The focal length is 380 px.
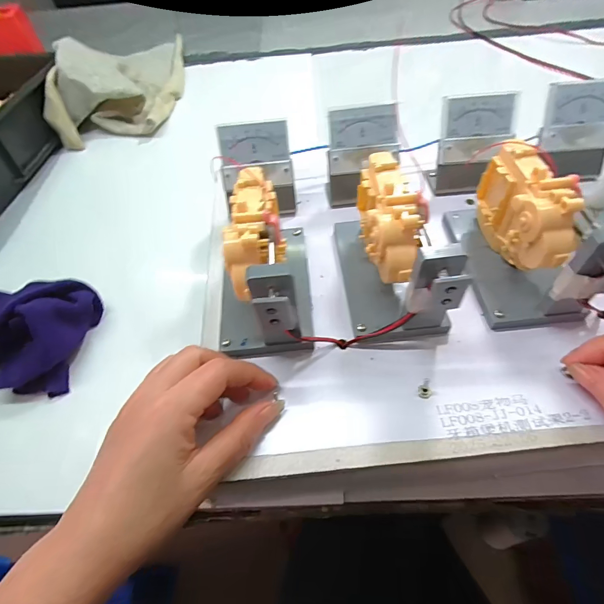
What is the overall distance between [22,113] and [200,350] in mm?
529

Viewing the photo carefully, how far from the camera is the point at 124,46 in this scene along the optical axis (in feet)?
3.611

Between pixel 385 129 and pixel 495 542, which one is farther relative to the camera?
pixel 495 542

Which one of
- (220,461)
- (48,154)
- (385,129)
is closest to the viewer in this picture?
(220,461)

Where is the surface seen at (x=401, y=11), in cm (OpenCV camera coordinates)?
(21.1, -61.5, 80.3)

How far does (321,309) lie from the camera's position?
0.297 meters

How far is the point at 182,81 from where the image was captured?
688mm

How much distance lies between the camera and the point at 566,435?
230 millimetres

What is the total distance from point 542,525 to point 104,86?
1042 mm

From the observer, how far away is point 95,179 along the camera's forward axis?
0.558 metres

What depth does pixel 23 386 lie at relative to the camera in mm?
336

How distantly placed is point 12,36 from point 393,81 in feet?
2.354

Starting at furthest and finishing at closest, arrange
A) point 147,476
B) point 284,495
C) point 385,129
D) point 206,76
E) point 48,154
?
point 206,76
point 48,154
point 385,129
point 284,495
point 147,476

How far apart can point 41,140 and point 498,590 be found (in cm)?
123.3

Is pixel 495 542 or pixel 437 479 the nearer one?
pixel 437 479

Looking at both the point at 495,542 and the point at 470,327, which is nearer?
the point at 470,327

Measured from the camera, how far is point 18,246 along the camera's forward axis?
0.473m

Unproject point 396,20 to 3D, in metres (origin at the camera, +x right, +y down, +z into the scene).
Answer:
(0.197, -0.585, 0.787)

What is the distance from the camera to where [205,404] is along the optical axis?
215 millimetres

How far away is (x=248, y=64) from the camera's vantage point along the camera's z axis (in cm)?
73.4

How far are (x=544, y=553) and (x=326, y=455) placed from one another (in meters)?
0.896

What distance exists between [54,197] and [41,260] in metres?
0.102

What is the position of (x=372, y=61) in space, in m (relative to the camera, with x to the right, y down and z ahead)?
(0.128, -0.441, 0.693)
